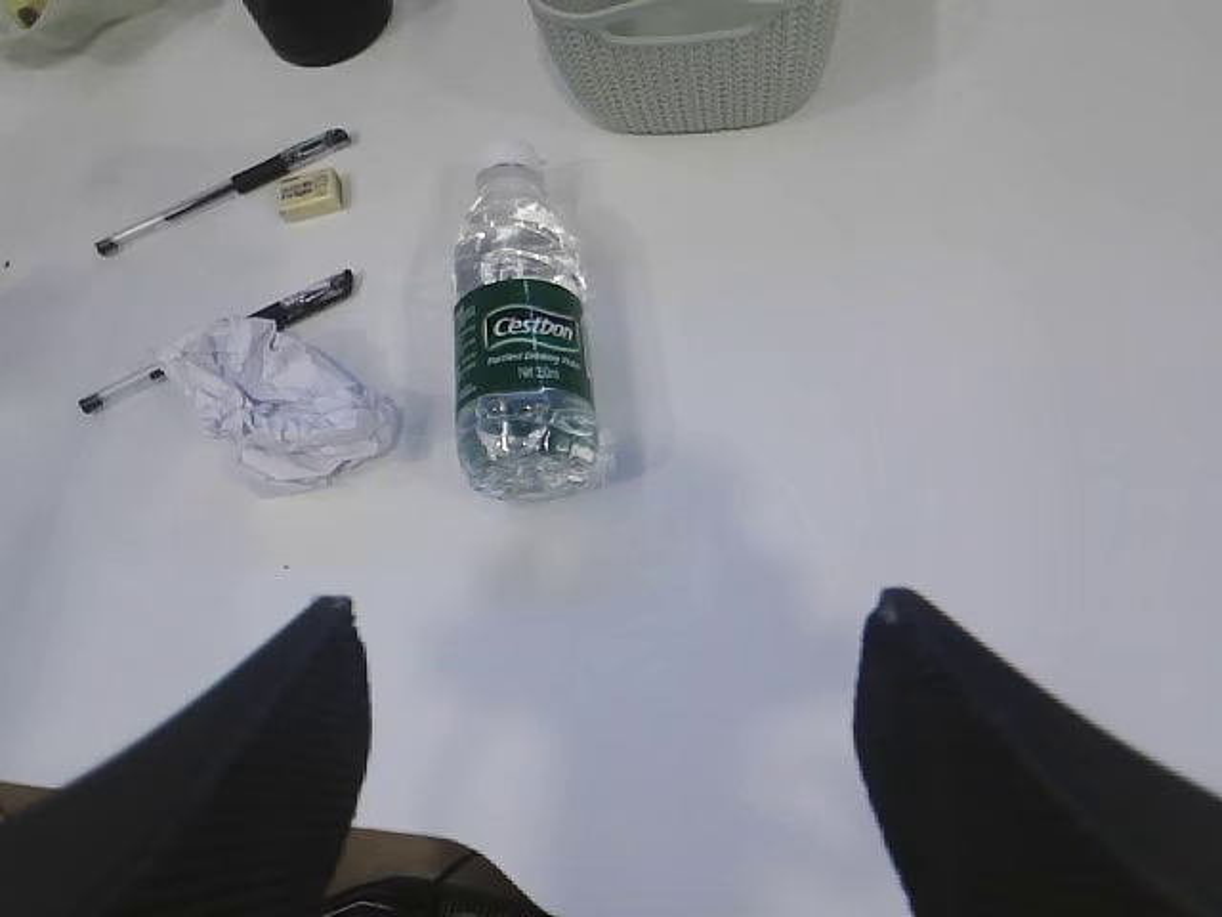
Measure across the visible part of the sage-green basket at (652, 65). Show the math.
Actual span ≈ 12.7 cm
Edge pixels: (558, 66), (823, 66)
Span in the image = 823 − 558 = 265 px
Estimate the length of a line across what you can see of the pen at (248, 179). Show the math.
Actual span ≈ 15.1 cm
Edge pixels: (98, 252), (345, 133)
Span in the image = √((345 − 98)² + (252 − 133)²) = 274 px
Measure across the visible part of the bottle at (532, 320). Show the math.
Actual span ≈ 5.5 cm
Edge pixels: (455, 322), (583, 319)
Span in the image = √((583 − 455)² + (322 − 319)²) = 128 px
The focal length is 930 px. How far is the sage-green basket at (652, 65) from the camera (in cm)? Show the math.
Distance = focal length × actual span ÷ span in the image = 930 × 12.7 ÷ 265 = 44.6 cm
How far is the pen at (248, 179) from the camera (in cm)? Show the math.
Distance = focal length × actual span ÷ span in the image = 930 × 15.1 ÷ 274 = 51.3 cm
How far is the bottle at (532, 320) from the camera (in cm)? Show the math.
Distance = focal length × actual span ÷ span in the image = 930 × 5.5 ÷ 128 = 40.0 cm
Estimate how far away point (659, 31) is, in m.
0.414
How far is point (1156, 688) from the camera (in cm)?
34.9
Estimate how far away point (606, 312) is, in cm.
45.4
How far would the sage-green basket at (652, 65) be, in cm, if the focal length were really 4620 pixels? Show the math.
Distance = focal length × actual span ÷ span in the image = 4620 × 12.7 ÷ 265 = 221.4 cm
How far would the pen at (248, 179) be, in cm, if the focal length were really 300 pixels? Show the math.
Distance = focal length × actual span ÷ span in the image = 300 × 15.1 ÷ 274 = 16.5 cm
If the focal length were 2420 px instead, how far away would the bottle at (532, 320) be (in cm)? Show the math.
Distance = focal length × actual span ÷ span in the image = 2420 × 5.5 ÷ 128 = 104.0 cm
